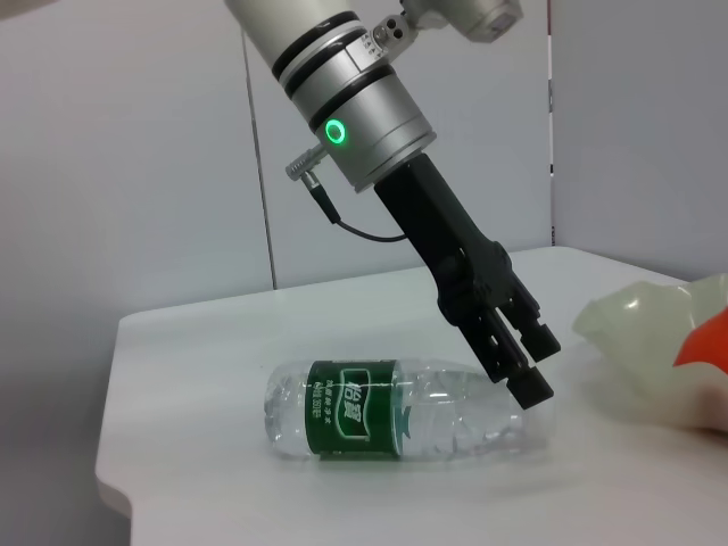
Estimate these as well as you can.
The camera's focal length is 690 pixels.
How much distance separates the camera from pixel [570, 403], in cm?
49.3

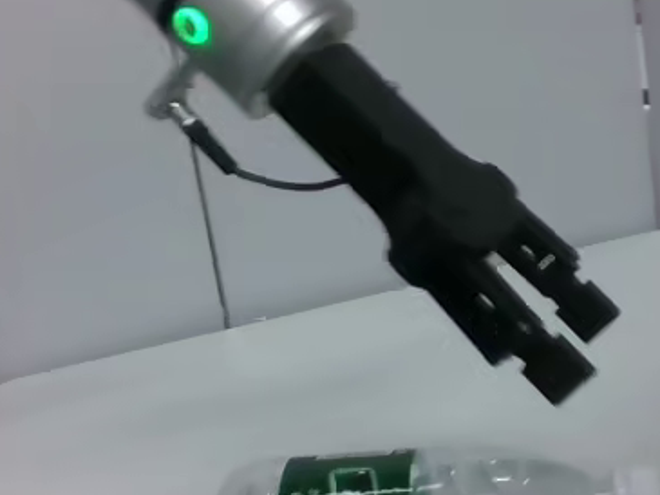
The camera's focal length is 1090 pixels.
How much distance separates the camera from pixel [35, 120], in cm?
82.3

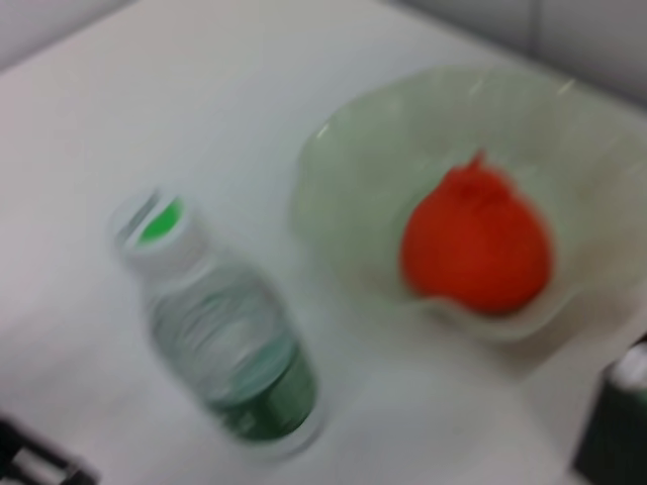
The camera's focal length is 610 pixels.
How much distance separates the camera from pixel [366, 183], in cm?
41.7

